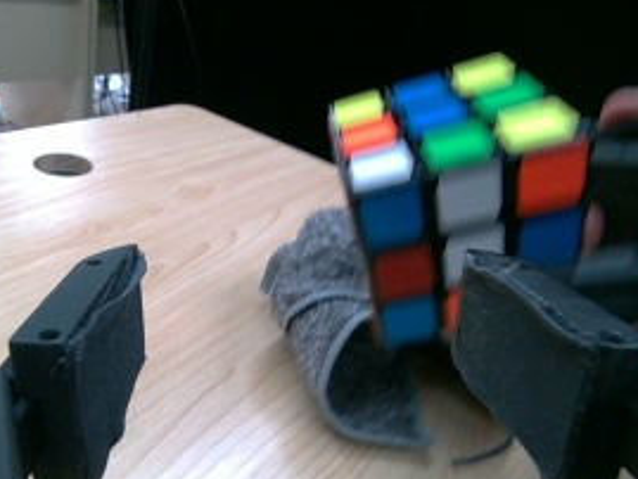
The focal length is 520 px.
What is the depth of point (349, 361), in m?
0.286
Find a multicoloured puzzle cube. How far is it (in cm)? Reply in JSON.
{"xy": [461, 143], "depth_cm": 13.4}
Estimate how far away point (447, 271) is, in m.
0.142
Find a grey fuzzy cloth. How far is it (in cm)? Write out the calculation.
Pixel: (361, 385)
Edge pixels: (299, 236), (380, 441)
Size in pixels = √((380 − 299)² + (441 − 236)²) = 220 px
Physical size ≈ 11.4 cm
Depth = focal length × physical size ÷ size in pixels = 520 × 11.4 ÷ 220 = 26.9 cm
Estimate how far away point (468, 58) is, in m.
1.046
